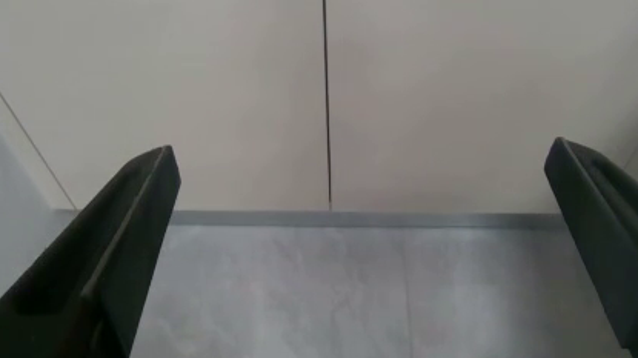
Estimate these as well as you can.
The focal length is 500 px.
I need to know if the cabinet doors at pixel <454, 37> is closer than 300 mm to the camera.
No
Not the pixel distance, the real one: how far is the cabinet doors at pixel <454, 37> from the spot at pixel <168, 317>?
541 mm
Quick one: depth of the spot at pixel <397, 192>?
711 mm
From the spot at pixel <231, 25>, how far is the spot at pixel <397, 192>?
334 mm
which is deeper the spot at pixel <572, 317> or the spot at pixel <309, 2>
The spot at pixel <572, 317>
